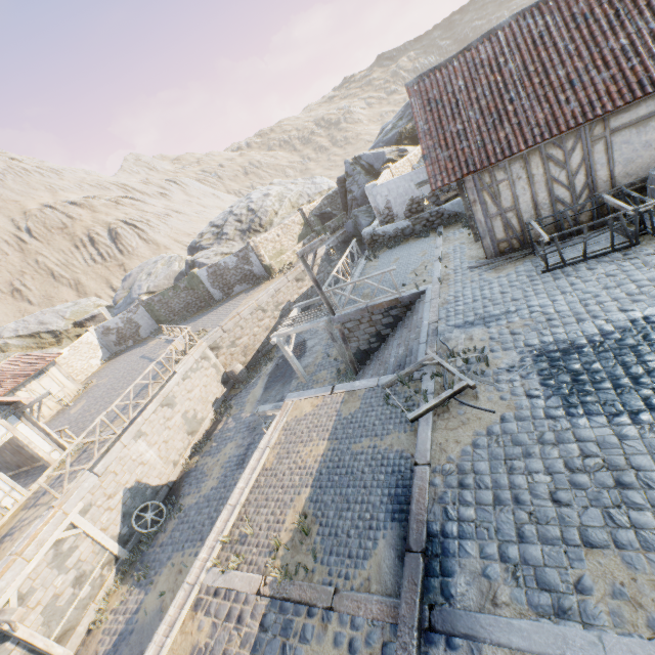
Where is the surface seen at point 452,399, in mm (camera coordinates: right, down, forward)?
(2605, 1499, 6805)

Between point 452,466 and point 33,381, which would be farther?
point 33,381

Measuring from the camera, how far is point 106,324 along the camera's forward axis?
99.6ft

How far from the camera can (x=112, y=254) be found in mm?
52500

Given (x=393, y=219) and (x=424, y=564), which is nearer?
(x=424, y=564)

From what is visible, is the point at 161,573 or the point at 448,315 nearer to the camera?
the point at 448,315

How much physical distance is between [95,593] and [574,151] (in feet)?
66.0

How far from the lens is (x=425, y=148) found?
1052cm

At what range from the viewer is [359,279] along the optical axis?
12.1 metres

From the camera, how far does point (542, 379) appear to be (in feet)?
20.2

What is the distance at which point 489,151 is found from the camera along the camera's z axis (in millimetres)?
9359

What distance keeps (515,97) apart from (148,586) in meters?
18.9

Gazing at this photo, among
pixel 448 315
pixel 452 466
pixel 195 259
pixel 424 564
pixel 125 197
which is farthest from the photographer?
pixel 125 197

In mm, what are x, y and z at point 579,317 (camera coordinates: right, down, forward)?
(5392, -208, 7000)

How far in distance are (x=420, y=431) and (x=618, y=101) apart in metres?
9.26

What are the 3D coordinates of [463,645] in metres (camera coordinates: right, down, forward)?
(1.55, 3.63, 3.74)

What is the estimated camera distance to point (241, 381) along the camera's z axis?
2033cm

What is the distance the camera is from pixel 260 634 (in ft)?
15.9

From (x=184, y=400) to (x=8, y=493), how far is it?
7.10 meters

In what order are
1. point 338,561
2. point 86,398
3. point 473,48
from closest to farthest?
point 338,561 → point 473,48 → point 86,398

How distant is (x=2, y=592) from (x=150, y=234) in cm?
5645

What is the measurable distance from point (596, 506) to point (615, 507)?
0.64 feet

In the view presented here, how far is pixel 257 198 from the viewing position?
35.9 meters
